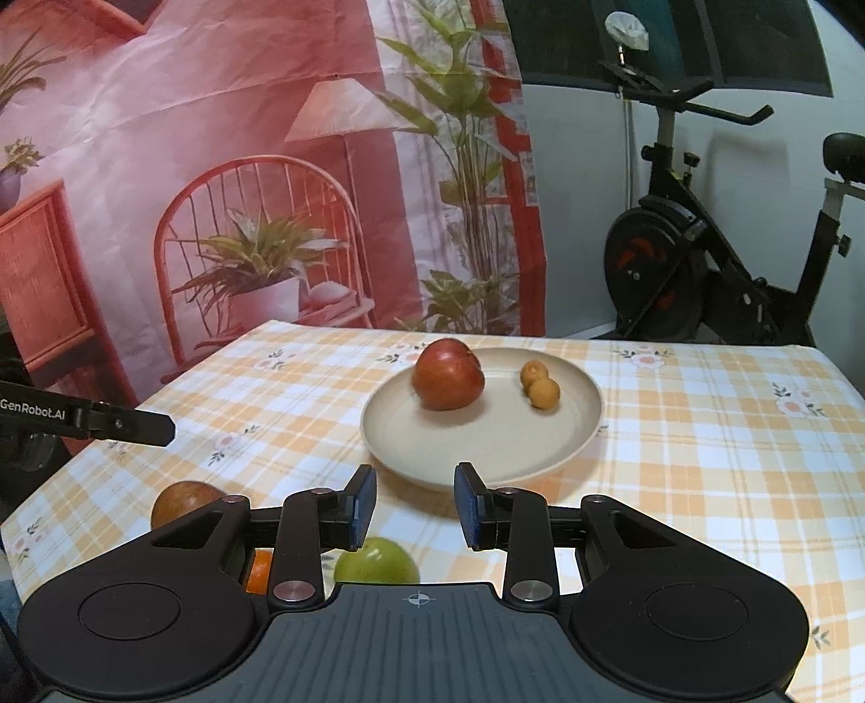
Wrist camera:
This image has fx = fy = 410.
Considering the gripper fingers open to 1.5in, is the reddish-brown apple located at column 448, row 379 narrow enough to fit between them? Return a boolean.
False
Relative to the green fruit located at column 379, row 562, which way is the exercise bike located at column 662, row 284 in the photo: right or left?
Right
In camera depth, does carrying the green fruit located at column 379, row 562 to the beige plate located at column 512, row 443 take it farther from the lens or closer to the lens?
Farther
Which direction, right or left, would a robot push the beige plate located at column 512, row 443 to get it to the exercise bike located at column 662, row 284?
Right
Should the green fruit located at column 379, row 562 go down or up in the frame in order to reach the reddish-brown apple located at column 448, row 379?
Up
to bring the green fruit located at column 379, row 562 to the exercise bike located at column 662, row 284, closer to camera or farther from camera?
Farther
